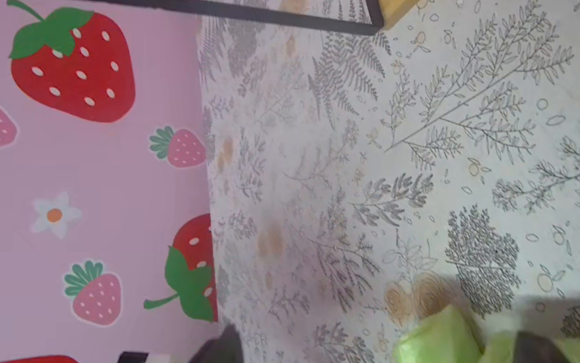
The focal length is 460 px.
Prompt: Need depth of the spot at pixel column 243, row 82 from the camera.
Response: That's 620mm.

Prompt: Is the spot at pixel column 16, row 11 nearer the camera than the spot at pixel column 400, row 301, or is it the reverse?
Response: The spot at pixel column 400, row 301, it seems.

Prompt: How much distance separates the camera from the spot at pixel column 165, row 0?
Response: Roughly 256mm from the viewpoint.

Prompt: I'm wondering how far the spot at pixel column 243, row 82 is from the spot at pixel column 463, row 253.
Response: Approximately 408mm.

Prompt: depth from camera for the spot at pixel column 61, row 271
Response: The camera is 754mm from the spot at pixel column 61, row 271.

